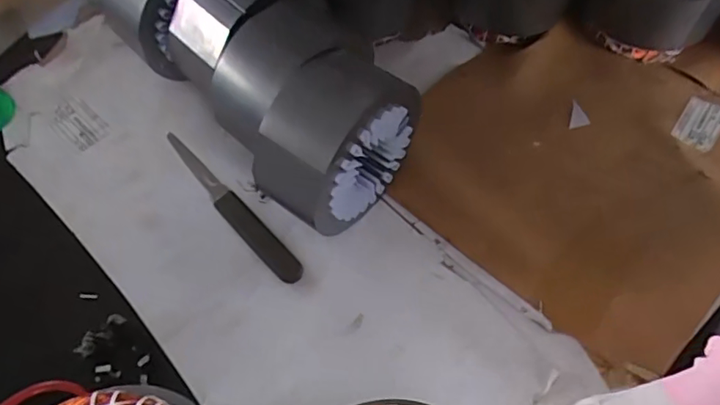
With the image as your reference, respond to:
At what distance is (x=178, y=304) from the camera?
492mm

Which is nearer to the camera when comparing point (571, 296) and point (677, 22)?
point (571, 296)

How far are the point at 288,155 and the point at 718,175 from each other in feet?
1.448

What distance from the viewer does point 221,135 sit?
1.861 feet

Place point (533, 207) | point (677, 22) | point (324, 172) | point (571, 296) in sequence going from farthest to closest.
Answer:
point (677, 22), point (533, 207), point (571, 296), point (324, 172)

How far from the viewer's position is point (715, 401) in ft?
0.896

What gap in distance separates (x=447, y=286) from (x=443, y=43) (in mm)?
321

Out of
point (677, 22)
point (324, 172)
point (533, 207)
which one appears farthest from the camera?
point (677, 22)

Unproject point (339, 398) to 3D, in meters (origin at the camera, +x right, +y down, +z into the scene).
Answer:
(-0.017, 0.162, 0.453)

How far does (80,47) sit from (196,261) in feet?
0.936

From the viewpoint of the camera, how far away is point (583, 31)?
66.5 cm

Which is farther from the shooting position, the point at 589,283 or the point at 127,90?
the point at 127,90

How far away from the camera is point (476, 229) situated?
1.755 feet

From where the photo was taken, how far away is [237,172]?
55.8cm

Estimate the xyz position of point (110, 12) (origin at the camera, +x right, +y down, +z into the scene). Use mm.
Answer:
(-252, -192, 556)

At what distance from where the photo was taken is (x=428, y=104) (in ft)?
2.135

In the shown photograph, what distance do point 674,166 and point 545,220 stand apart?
0.516 feet

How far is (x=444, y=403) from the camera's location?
44.9 cm

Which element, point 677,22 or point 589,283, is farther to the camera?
point 677,22

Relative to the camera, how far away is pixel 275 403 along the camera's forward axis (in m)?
0.451

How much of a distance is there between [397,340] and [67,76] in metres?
0.446

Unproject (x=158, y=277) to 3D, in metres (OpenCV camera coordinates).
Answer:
(-0.185, 0.069, 0.502)

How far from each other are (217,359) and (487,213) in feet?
0.944
